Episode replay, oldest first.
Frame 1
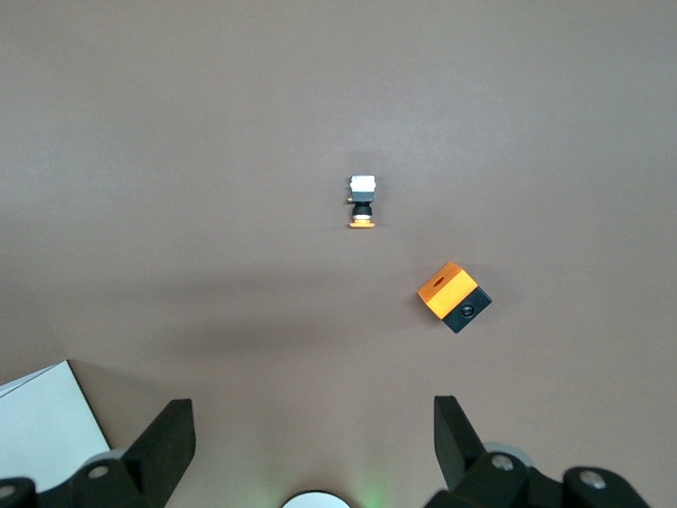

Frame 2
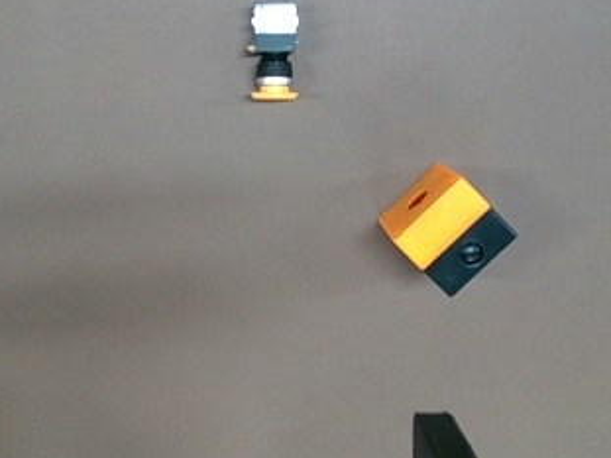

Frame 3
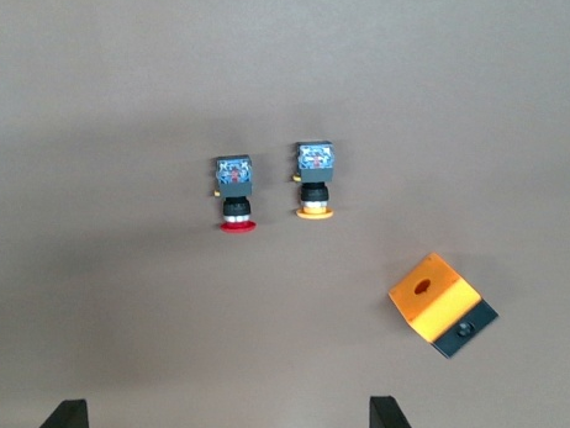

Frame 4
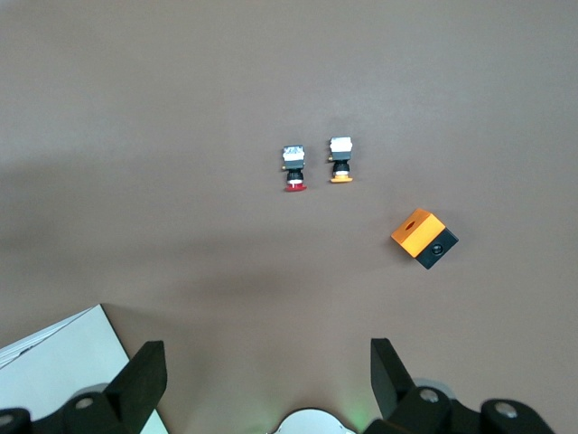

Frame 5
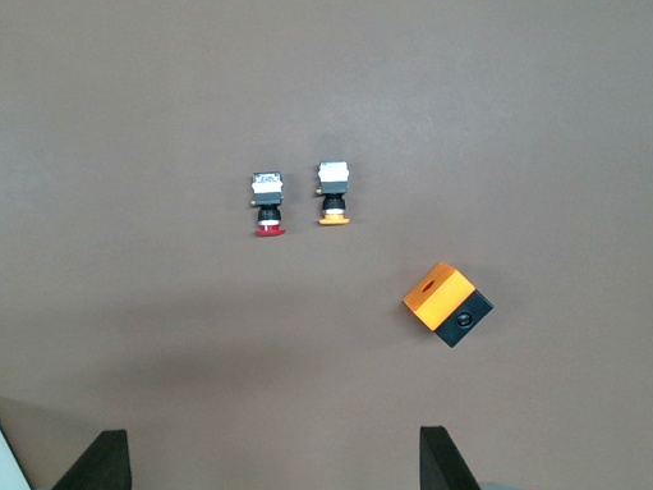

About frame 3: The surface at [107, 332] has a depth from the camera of 21.3 inches.
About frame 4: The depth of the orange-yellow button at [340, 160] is 23.8 inches.
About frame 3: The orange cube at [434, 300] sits 19.2 inches from the camera.
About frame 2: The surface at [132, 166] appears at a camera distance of 24.9 inches.
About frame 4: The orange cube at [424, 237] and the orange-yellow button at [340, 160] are 7.4 inches apart.
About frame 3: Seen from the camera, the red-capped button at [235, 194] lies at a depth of 18.9 inches.
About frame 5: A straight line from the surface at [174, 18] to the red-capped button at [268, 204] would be 10.2 inches long.
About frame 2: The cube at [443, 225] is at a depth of 23.1 inches.
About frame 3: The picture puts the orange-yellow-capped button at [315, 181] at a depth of 19.1 inches.
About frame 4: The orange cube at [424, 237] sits 22.4 inches from the camera.
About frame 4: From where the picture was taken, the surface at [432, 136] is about 24.2 inches away.
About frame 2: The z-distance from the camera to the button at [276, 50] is 23.3 inches.
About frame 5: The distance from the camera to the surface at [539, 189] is 25.6 inches.
